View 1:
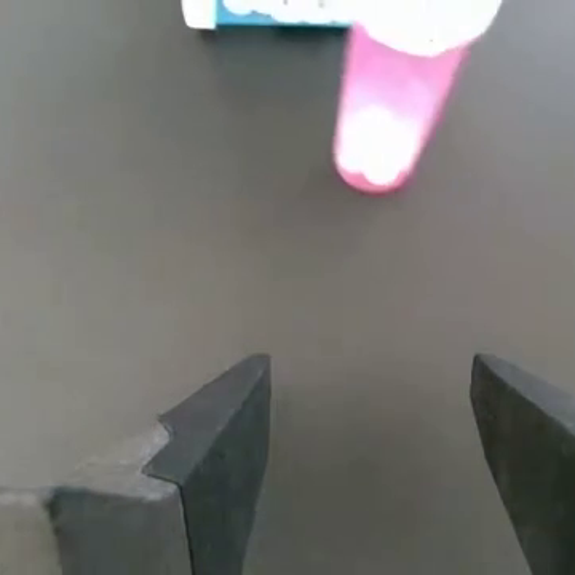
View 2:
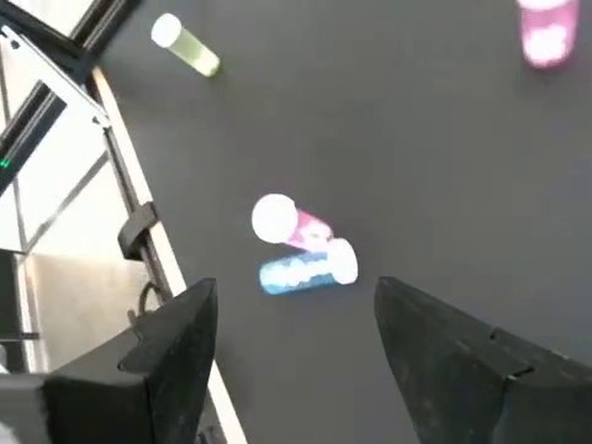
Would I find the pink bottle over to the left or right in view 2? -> right
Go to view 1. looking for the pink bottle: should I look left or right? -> right
